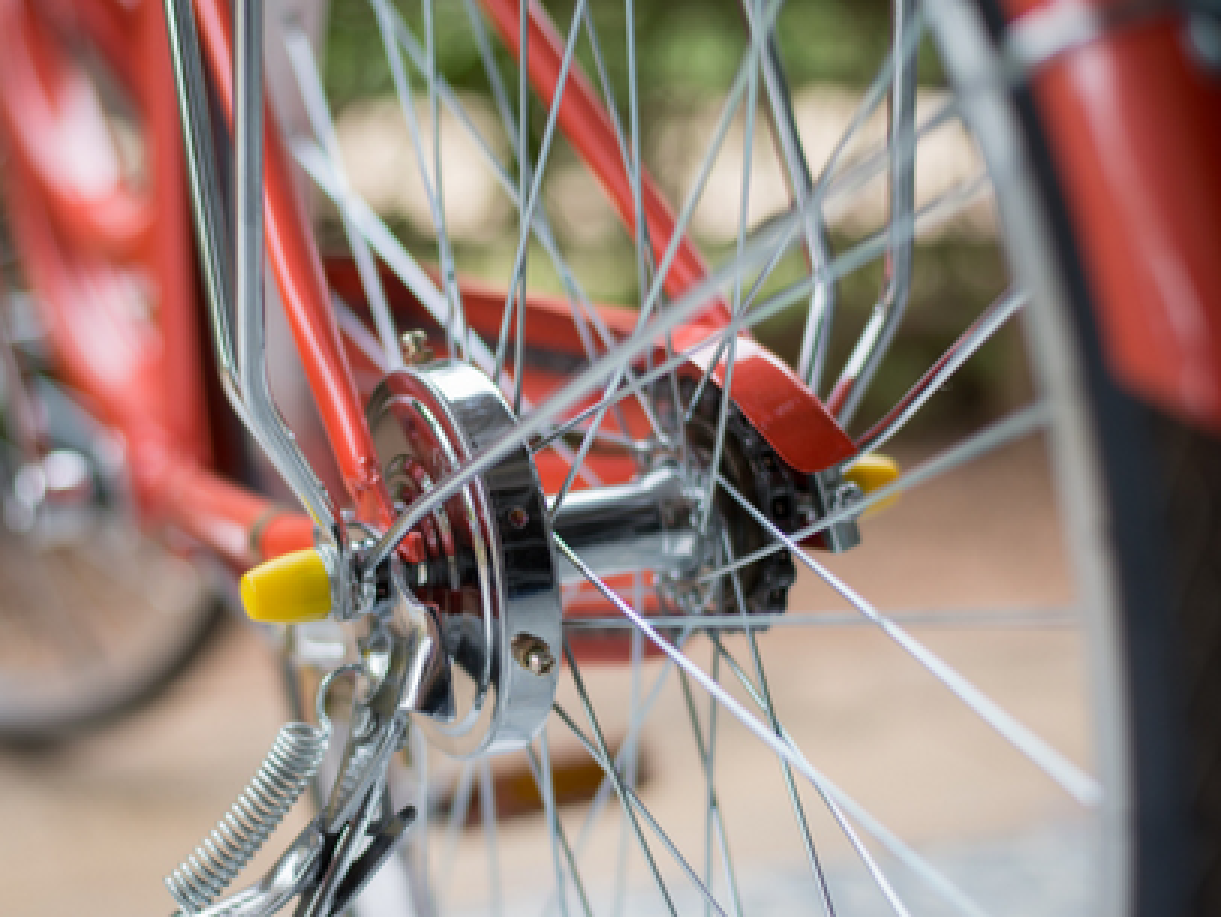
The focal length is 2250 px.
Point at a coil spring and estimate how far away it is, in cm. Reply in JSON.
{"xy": [251, 816], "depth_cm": 51.1}
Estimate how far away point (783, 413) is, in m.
0.49
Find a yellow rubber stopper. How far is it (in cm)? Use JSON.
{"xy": [287, 590], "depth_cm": 50.5}
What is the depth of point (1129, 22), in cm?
34.6
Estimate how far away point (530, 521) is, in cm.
48.9
